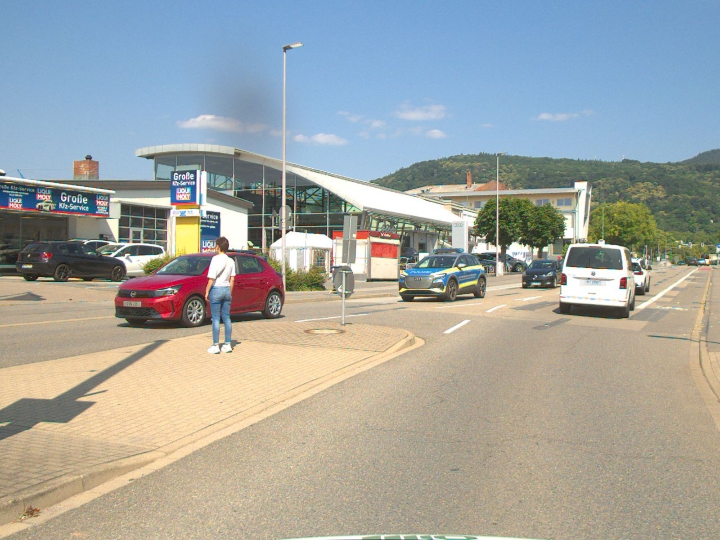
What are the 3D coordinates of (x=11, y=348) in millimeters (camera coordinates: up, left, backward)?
(-1152, 5337, -11310)

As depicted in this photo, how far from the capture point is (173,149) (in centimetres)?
6220

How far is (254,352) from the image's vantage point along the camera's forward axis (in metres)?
11.1

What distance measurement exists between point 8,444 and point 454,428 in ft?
12.3

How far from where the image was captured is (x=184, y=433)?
646cm

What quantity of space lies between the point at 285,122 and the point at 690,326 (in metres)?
16.7

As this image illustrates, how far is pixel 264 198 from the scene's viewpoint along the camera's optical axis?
194 ft

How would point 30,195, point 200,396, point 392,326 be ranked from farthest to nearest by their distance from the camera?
point 30,195 → point 392,326 → point 200,396

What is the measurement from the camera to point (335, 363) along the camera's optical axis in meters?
10.1

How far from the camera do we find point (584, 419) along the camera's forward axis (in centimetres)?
713

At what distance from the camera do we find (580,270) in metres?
19.7

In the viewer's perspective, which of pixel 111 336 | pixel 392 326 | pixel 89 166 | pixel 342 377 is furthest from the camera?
pixel 89 166

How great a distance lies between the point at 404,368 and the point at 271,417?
3.25 m

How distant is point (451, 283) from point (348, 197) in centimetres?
3105

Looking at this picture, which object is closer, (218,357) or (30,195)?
(218,357)

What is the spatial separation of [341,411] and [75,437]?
8.21 feet

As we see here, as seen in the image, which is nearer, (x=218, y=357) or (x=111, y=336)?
(x=218, y=357)

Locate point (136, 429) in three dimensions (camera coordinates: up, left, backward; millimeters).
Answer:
(-1352, 1995, -6548)

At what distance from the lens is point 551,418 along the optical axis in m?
7.18

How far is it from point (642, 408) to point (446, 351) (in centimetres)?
419

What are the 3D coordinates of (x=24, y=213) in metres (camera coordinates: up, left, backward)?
(2.42, 15.21, -33.42)

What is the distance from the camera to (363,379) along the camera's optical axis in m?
9.18
